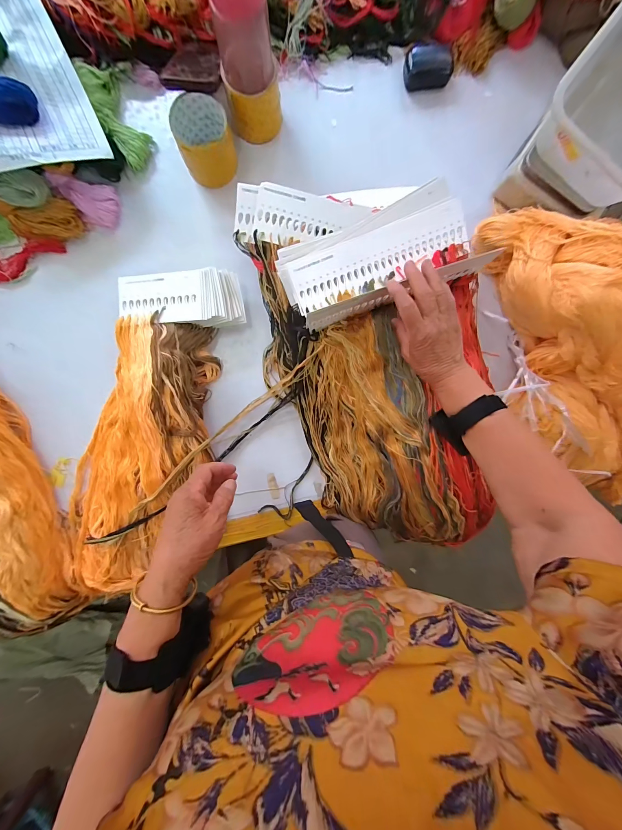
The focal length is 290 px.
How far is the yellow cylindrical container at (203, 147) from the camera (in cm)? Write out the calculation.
Edge pixels: (188, 92), (220, 188)
Real span ≈ 15.7 cm
Span in the image = √((220 − 188)² + (188 − 92)²) = 101 px
Depth = focal length × real span / span in the image = 290 × 15.7 / 101 = 45.1 cm
